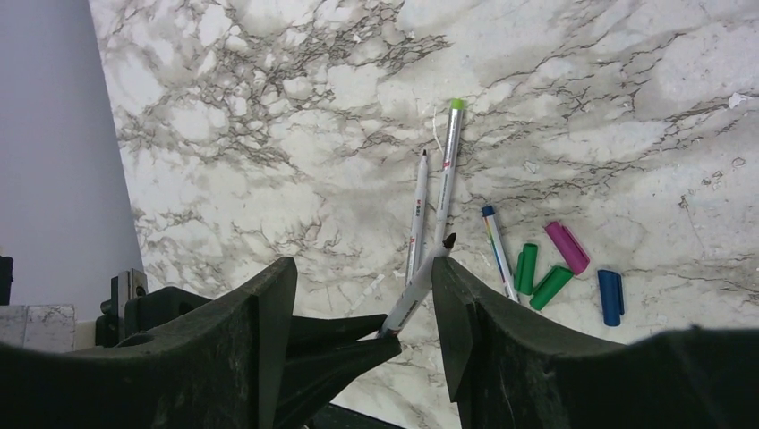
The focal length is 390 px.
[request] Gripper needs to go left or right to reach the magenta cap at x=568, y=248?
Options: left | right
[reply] right
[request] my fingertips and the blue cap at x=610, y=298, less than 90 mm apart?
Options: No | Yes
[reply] No
